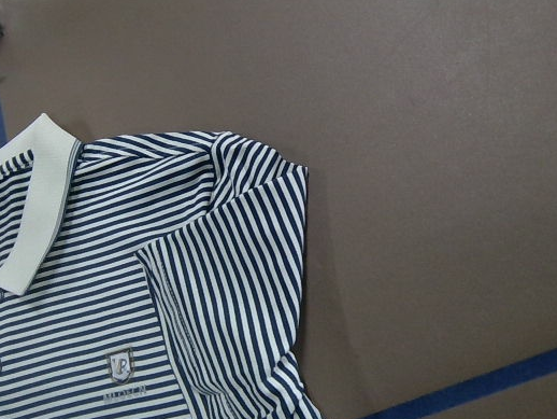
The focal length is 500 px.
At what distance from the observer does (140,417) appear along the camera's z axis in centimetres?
30.8

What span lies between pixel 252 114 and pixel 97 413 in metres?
0.22

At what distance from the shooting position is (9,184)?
1.251ft

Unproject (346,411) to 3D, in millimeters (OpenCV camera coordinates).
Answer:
(37, 110, 268)

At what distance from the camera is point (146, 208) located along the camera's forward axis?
0.34 metres

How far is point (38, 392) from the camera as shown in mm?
338

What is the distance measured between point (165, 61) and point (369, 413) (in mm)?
270

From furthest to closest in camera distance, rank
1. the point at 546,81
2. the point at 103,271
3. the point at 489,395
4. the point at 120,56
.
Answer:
the point at 120,56
the point at 103,271
the point at 546,81
the point at 489,395

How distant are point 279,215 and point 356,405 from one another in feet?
0.38

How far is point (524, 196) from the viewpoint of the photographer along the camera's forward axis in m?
0.26

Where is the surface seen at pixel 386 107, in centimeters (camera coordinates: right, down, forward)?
(6.4, -6.0, 29.3)

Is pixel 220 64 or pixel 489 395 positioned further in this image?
pixel 220 64

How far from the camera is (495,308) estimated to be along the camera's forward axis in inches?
9.80

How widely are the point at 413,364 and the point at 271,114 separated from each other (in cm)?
17.3

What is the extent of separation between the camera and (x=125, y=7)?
38.6 cm

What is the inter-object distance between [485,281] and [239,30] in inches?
8.92

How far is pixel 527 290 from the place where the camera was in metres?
0.24

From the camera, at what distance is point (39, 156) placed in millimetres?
371

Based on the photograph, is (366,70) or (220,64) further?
(220,64)

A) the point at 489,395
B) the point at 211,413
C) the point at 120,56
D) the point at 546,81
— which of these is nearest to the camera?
the point at 489,395

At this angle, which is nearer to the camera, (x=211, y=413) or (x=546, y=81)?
(x=546, y=81)

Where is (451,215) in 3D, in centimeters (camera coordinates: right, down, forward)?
(9.3, 0.3, 26.6)

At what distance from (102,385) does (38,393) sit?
5.2cm
